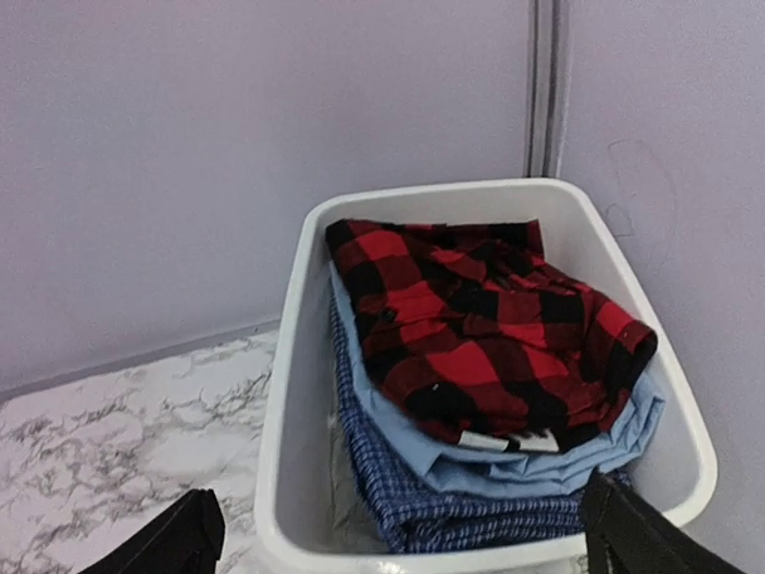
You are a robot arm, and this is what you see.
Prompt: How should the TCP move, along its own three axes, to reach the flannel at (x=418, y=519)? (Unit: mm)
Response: Right: 15 millimeters, down: 113 millimeters and forward: 78 millimeters.

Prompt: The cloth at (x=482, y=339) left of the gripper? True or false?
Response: False.

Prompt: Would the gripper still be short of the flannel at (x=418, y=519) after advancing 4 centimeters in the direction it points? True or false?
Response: True.

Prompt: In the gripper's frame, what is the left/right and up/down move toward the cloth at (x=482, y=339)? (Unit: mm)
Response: Right: 64 millimeters and down: 67 millimeters.

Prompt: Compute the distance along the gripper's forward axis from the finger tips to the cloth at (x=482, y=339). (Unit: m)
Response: 0.192 meters.

